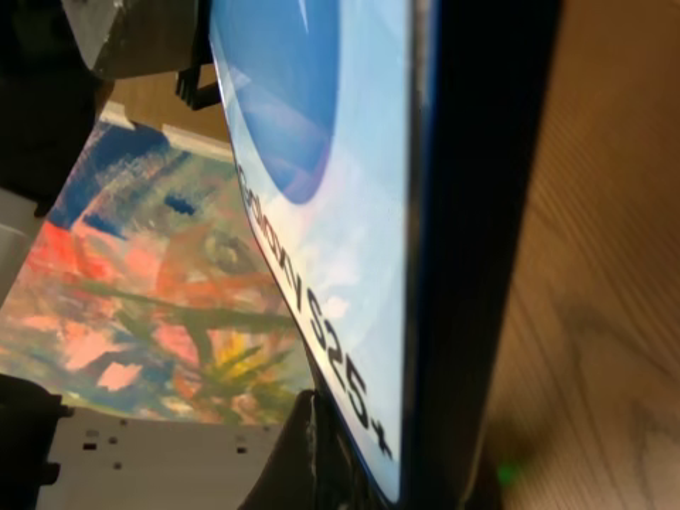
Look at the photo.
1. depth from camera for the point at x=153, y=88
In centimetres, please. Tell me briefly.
Somewhere near 71.5cm.
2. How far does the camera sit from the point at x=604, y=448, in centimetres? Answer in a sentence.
I'd say 34.2cm.
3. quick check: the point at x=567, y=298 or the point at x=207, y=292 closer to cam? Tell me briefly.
The point at x=567, y=298, it seems.
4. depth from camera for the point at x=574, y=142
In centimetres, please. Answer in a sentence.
It's about 42.5cm away.
